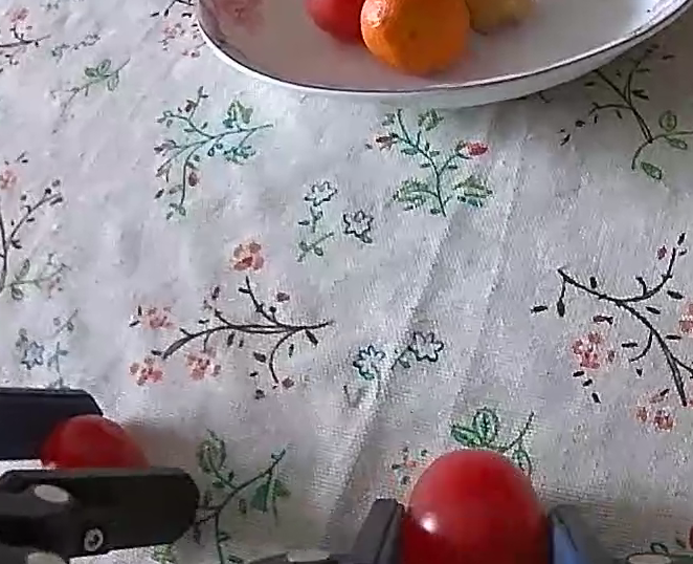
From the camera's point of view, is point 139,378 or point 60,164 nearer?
point 139,378

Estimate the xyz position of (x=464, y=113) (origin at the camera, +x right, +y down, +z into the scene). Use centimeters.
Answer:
(3.7, -5.4, 24.6)

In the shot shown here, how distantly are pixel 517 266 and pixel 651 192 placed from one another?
0.046 m

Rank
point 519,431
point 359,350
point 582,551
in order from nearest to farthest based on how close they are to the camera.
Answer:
point 582,551
point 519,431
point 359,350

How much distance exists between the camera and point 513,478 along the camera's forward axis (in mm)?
137

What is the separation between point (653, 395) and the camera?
17.6 cm

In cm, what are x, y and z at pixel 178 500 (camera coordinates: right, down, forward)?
(-4.1, 5.1, 17.9)

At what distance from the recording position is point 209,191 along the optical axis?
0.256m

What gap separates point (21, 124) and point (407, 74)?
16.7 centimetres

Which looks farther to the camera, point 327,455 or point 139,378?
point 139,378

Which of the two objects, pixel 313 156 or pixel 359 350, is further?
pixel 313 156

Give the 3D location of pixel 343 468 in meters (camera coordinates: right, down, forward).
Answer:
(-0.001, 0.046, 0.189)

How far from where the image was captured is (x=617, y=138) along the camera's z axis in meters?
0.224

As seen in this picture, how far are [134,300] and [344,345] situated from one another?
0.073 m

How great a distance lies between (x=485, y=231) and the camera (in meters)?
0.218

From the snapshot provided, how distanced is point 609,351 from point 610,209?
4.6cm

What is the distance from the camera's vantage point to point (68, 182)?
27.7 centimetres

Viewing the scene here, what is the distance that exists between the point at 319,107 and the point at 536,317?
112 millimetres

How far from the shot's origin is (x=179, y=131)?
0.910 ft

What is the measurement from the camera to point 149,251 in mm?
248

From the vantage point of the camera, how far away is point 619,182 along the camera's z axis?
0.702 feet

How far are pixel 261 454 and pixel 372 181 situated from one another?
91 millimetres

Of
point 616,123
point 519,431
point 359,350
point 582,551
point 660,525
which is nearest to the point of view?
point 582,551
